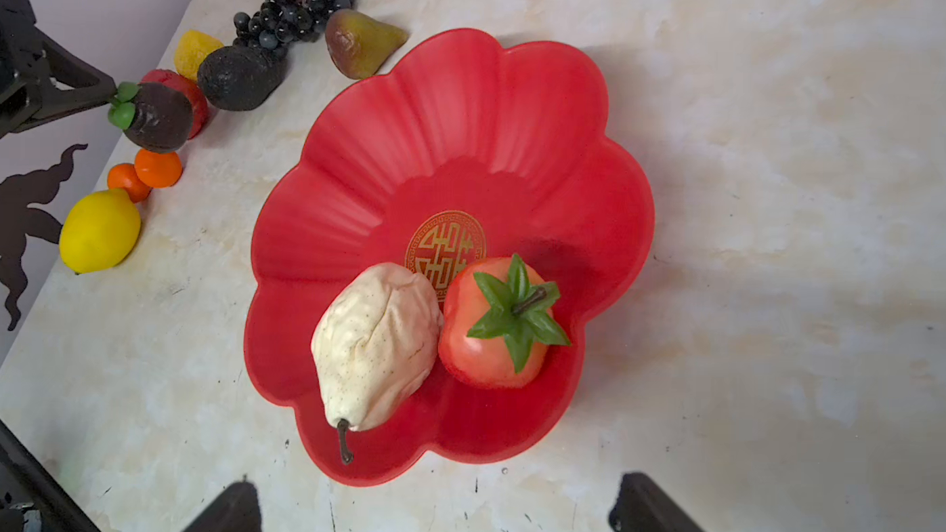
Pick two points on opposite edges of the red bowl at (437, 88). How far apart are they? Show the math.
True span ~ 24.5 cm
Opposite edges: (325, 474), (557, 42)
Span in pixels = sqrt((557 - 325)**2 + (474 - 42)**2) = 490 px
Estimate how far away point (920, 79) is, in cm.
21.1
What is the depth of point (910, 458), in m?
0.170
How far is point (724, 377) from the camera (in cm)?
20.6
